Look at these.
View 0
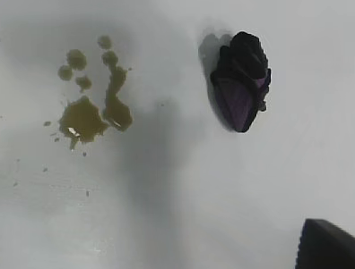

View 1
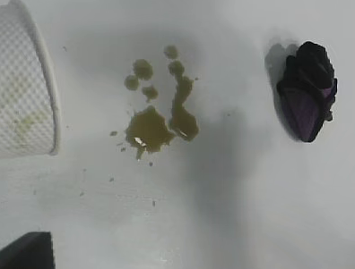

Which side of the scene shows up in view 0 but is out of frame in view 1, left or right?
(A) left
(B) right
B

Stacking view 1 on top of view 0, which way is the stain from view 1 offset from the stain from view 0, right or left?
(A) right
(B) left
A

